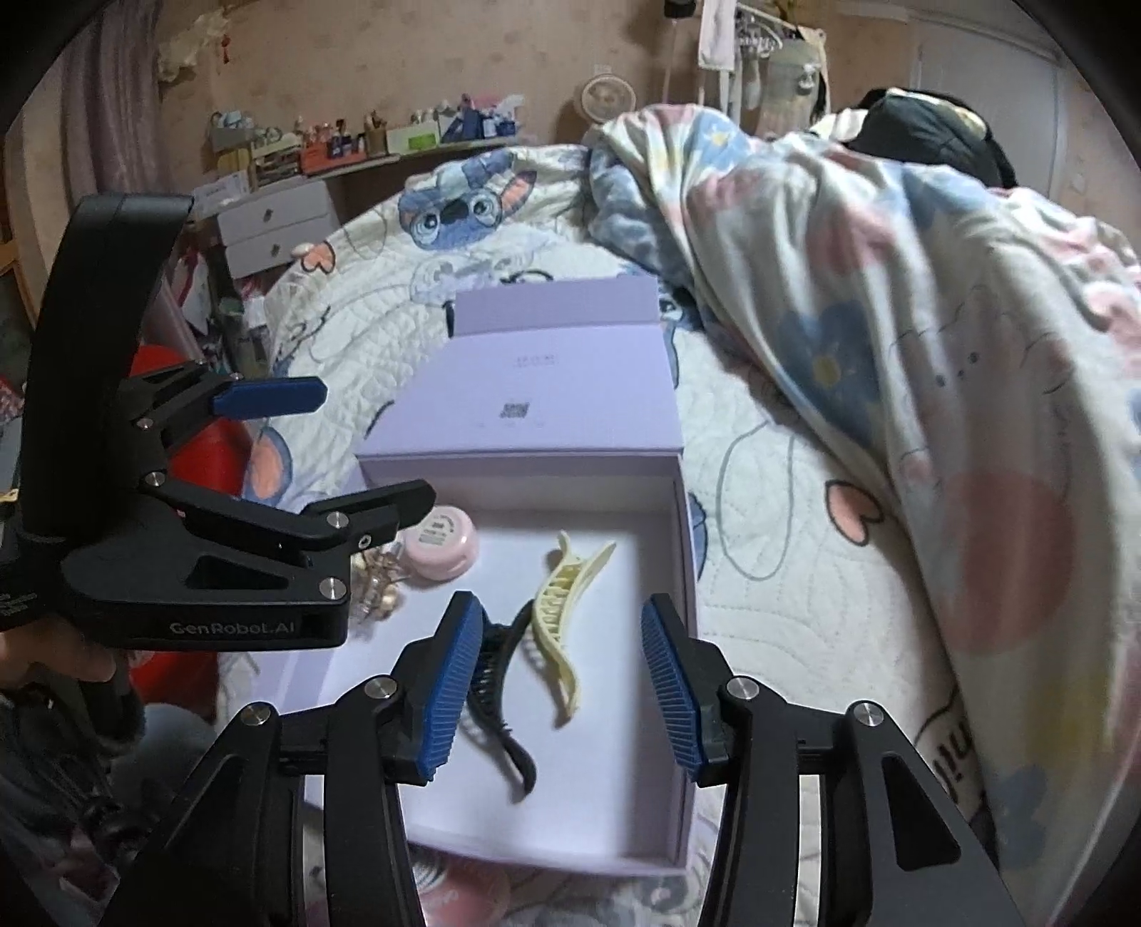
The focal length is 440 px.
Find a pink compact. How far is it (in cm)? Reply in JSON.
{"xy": [441, 548], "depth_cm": 26.7}
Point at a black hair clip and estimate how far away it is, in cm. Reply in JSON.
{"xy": [500, 639], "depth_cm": 22.8}
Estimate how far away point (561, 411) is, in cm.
29.5
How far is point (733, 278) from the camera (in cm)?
39.4
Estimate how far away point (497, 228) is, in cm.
64.1
